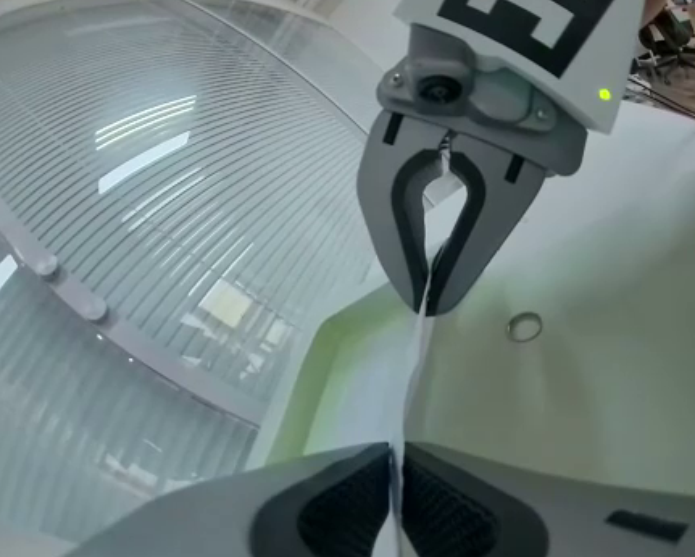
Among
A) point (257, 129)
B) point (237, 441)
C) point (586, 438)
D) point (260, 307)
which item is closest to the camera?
point (586, 438)

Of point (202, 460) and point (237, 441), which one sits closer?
point (202, 460)

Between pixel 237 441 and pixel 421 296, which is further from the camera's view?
pixel 237 441

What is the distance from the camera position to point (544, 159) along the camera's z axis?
8.7 centimetres

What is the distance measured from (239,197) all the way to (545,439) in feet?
1.67

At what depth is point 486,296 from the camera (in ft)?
0.58

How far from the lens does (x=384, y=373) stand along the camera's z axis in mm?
200

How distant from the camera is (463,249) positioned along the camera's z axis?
117 mm

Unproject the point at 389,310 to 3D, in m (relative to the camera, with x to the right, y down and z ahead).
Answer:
(0.040, 0.030, 0.228)

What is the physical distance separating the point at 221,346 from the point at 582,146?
38.3 centimetres

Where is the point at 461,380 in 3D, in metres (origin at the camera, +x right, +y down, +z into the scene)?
(0.077, 0.068, 0.143)

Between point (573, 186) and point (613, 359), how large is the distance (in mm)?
184

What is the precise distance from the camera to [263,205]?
1.497 feet

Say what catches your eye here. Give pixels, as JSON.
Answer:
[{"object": "small metal ring", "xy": [524, 328]}, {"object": "paper", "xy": [415, 375]}]

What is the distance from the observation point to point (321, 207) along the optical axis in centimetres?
55.7

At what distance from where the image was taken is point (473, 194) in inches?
4.42

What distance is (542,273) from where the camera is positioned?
0.15 metres

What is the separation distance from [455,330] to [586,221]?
0.463 ft
